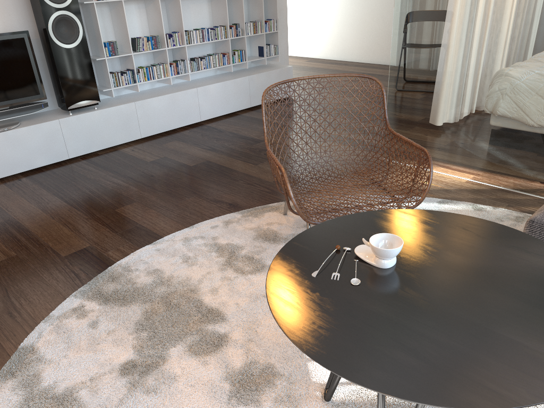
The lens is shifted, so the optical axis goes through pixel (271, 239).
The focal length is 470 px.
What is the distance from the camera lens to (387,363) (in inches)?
38.4

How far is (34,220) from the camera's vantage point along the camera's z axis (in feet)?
9.04

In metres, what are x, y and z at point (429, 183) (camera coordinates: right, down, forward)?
(0.72, -0.26, 2.14)

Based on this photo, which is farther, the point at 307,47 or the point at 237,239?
the point at 307,47

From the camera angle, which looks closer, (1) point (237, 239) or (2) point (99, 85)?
(1) point (237, 239)

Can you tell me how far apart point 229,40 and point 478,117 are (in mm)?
2650

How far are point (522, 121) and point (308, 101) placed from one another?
2.71 m

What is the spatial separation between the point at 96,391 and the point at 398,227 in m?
1.12

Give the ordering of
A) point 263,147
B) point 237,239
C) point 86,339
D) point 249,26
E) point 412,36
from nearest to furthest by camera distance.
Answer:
point 86,339, point 237,239, point 412,36, point 263,147, point 249,26

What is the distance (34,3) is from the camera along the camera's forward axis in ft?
10.6

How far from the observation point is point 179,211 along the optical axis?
2.77 metres

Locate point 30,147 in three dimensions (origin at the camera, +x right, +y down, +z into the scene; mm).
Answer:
(-1751, -666, 3406)

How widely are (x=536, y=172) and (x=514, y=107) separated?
15.5 inches

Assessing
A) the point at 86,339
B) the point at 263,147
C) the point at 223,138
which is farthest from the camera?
the point at 223,138

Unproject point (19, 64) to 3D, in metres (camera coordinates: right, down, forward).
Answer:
(-1.79, -1.24, 3.33)

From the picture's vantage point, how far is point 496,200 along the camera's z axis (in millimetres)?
2695

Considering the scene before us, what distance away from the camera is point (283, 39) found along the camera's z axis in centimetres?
529

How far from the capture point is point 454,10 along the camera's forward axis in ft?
8.68

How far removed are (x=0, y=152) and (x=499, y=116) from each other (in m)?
3.25

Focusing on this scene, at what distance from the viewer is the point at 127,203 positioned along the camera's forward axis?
2904 millimetres

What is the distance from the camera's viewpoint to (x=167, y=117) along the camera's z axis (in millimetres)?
4131

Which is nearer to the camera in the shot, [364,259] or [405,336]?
[405,336]

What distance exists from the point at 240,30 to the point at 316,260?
3.89m
